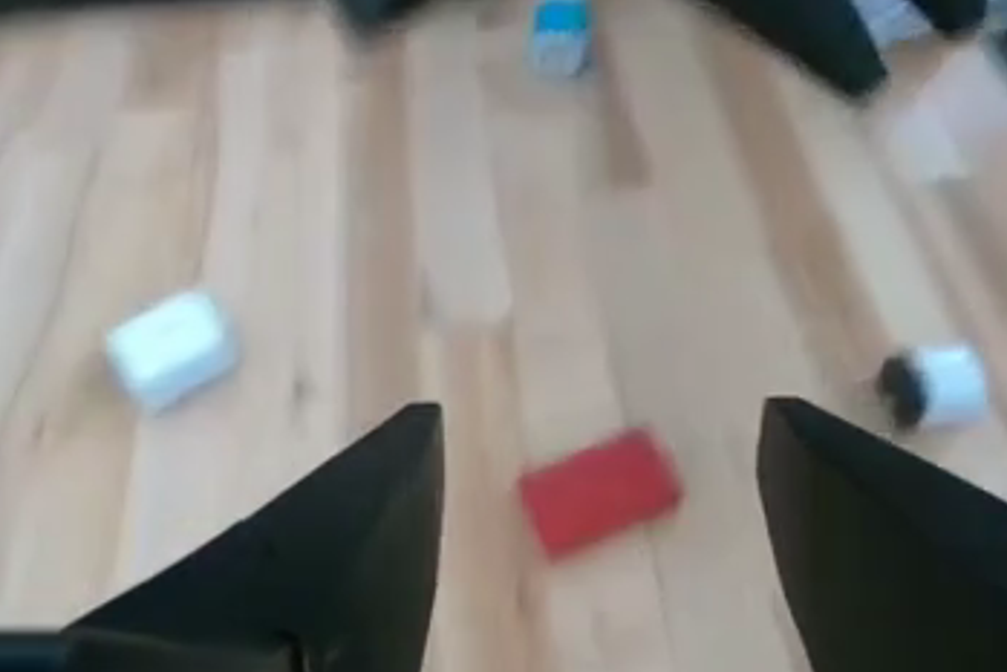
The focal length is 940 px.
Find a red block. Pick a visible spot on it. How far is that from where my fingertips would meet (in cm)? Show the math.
Where the fingertips would meet: pixel (615, 444), depth ~ 11.0 cm
Red block: pixel (610, 485), depth ~ 38.5 cm
Forward = object depth - fingertip depth = 38.5 - 11.0 = 27.5 cm
Right of the fingertips ~ 2.4 cm
Down from the fingertips ~ 6.5 cm
Straight-line distance = sqrt(forward**2 + right**2 + down**2) = sqrt(27.5**2 + 2.4**2 + 6.5**2) = 28.4 cm
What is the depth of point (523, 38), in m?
0.607
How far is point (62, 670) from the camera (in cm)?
3.4
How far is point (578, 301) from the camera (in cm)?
46.8
